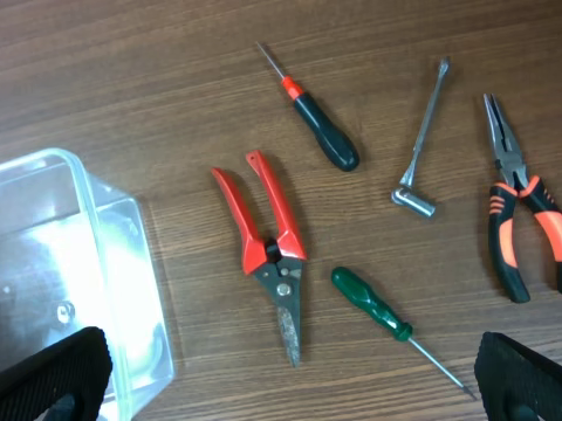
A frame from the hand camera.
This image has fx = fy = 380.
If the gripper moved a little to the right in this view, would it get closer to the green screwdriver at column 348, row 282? yes
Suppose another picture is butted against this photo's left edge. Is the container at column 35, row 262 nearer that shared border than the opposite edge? yes
